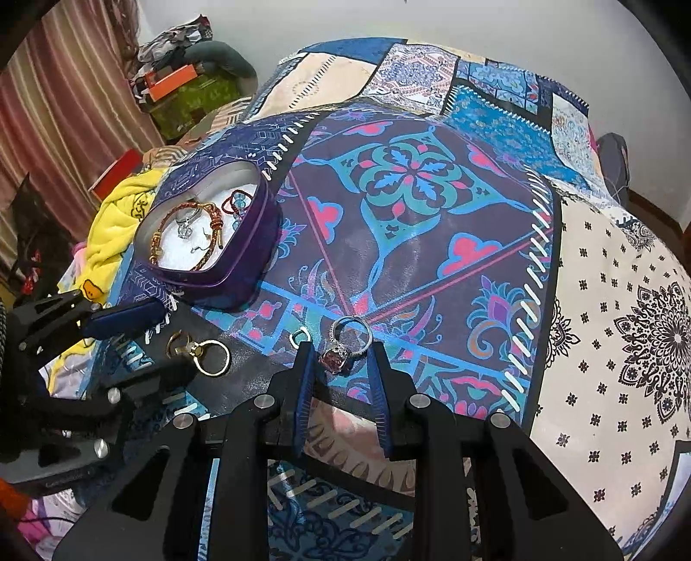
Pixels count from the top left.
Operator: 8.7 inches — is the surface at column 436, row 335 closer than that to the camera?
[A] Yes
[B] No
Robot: [A]
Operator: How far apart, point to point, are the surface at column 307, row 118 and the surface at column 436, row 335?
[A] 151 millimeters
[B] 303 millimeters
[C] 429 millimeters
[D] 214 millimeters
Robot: [D]
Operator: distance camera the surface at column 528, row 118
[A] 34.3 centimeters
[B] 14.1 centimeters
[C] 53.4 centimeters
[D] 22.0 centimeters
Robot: [A]
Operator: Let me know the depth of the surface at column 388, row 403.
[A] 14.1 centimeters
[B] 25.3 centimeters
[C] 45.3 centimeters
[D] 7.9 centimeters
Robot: [D]
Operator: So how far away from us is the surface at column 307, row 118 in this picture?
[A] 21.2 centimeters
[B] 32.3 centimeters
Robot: [A]
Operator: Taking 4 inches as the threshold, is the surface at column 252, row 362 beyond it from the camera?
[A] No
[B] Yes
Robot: [B]
